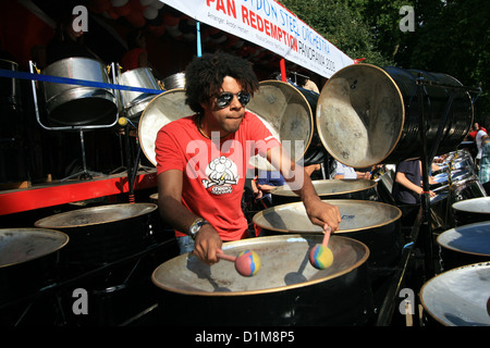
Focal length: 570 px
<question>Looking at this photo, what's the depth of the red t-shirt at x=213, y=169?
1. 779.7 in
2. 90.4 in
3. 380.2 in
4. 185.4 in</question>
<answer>2</answer>
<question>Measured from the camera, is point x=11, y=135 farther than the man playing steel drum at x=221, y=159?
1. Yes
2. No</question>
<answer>1</answer>
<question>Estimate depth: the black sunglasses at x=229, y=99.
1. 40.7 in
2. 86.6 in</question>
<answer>2</answer>
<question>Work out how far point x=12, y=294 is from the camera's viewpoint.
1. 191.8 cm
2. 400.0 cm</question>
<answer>1</answer>
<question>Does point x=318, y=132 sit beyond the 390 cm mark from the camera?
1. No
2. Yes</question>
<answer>1</answer>
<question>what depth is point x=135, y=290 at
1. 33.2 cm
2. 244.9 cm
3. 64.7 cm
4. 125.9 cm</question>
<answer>2</answer>
